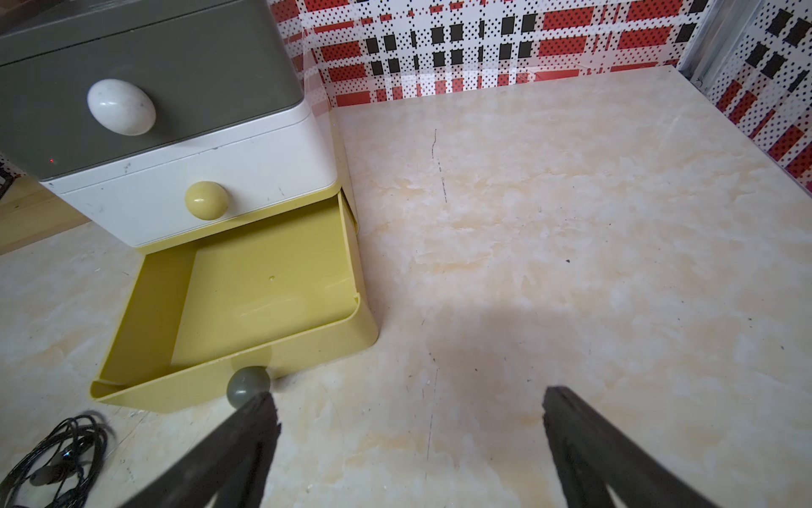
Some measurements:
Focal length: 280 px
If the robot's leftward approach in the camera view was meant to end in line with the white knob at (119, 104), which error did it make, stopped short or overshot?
Stopped short.
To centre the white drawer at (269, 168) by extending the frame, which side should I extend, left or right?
Left.
